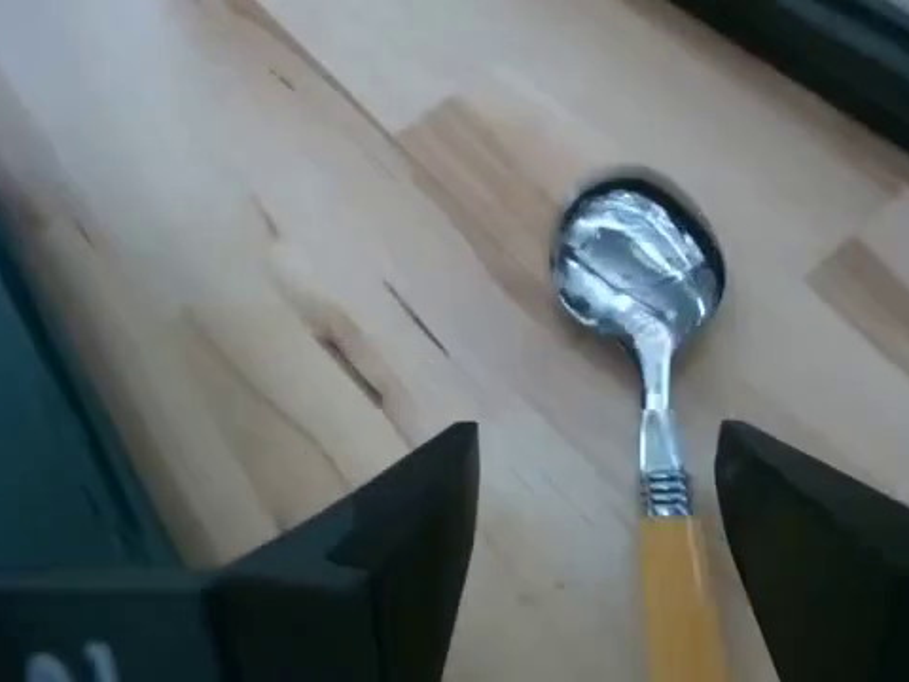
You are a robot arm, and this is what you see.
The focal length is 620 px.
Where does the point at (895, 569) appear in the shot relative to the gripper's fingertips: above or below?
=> below
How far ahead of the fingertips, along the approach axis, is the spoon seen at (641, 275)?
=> 0.060 metres
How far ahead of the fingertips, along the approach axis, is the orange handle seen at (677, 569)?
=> 0.011 metres
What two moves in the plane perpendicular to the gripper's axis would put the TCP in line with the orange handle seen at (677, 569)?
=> right by 0.019 metres and down by 0.035 metres
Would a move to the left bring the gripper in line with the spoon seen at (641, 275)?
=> nope
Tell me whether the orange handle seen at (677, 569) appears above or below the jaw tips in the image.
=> below
